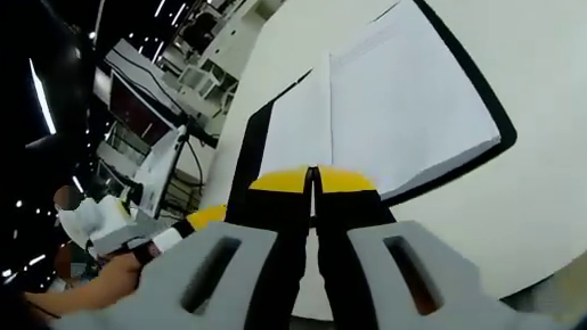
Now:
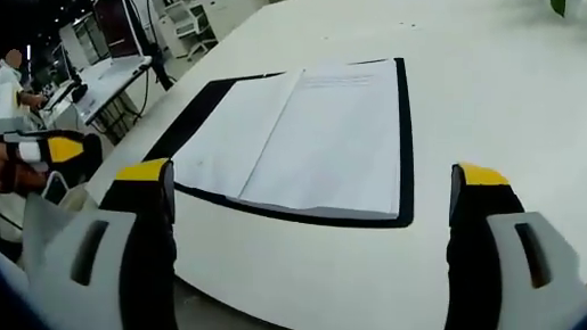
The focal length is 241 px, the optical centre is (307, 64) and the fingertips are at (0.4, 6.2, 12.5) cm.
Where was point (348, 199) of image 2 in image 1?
[445, 148]
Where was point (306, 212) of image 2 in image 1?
[408, 186]
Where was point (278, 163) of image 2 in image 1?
[353, 153]
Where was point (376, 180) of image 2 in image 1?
[460, 112]
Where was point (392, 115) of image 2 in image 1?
[436, 45]
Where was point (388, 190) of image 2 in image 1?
[478, 115]
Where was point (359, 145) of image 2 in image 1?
[423, 89]
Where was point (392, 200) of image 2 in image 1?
[488, 124]
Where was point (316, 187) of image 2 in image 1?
[405, 153]
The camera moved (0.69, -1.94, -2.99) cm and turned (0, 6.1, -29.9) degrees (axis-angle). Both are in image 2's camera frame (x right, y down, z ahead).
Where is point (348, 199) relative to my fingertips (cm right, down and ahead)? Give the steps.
Same point in image 1: (445, 148)
Lens distortion: too large to triangulate
Depth by eye ≈ 21.9 cm
Right of the camera ≈ 4.2 cm
Down from the camera ≈ 14.1 cm
From the fingertips = (right, down, depth) - fingertips = (4.2, 14.1, 21.9) - (0.4, 6.2, 12.5) = (3.8, 7.9, 9.4) cm
Between the fingers? no
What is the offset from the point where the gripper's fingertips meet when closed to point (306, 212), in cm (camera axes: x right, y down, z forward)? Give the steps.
Same point in image 1: (408, 186)
Lens distortion: too large to triangulate
Depth by eye ≈ 22.5 cm
Right of the camera ≈ -0.2 cm
Down from the camera ≈ 16.0 cm
From the fingertips = (right, down, depth) - fingertips = (-0.2, 16.0, 22.5) - (0.4, 6.2, 12.5) = (-0.6, 9.8, 10.0) cm
Between the fingers? no
